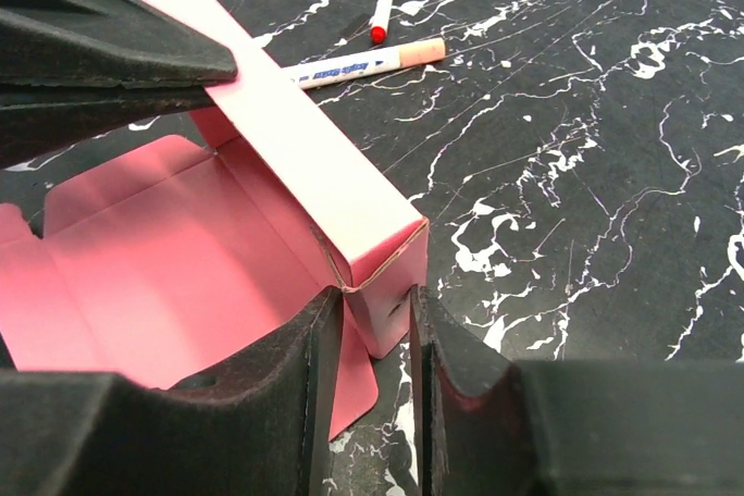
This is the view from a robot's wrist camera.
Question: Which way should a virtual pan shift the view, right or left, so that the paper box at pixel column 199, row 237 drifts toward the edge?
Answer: right

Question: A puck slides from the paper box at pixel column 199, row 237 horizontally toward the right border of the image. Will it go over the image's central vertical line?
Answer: yes

